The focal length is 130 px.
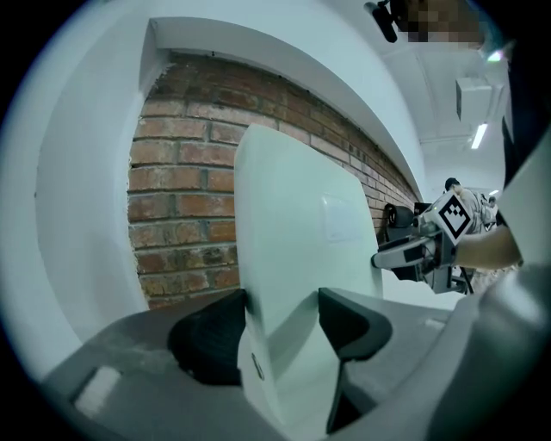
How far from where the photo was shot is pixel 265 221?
0.271 feet

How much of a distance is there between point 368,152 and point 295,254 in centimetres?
80.7

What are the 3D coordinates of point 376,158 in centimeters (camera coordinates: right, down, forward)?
(60.5, -39.9, 63.5)

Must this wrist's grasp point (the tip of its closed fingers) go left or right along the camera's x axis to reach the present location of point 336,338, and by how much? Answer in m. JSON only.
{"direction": "right", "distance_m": 0.027}

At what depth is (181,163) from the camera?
0.731ft

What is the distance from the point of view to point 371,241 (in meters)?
0.140

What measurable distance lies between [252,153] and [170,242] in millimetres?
272

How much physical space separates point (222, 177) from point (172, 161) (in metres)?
0.115

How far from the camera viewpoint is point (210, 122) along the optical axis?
0.776 feet

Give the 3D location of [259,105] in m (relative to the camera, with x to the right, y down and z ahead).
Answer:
(-0.050, -0.326, 0.282)

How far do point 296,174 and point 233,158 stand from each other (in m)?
0.242

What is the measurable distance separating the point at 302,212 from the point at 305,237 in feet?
0.062

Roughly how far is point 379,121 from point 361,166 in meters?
0.227

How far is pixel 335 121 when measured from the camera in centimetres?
42.8

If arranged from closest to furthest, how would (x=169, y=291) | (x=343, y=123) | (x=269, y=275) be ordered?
(x=269, y=275) < (x=169, y=291) < (x=343, y=123)

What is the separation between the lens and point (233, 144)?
0.890 ft

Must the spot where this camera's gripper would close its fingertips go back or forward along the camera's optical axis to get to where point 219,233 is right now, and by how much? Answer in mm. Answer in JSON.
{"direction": "forward", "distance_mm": 171}

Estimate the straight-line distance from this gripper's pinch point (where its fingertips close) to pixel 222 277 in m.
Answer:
0.245

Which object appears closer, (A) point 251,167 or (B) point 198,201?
(A) point 251,167

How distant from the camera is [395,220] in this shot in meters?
0.651

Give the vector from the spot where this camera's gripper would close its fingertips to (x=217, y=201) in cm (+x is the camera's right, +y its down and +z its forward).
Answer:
(-14.2, -10.2, 16.1)

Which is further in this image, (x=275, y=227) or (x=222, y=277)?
(x=222, y=277)

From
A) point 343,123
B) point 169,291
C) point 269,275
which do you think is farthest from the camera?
point 343,123

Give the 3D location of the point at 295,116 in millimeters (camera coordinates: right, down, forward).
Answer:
(56, -339, 340)

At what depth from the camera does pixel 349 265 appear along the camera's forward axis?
11.5 centimetres

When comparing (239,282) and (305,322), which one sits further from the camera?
(239,282)

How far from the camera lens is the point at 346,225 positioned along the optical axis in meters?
0.118
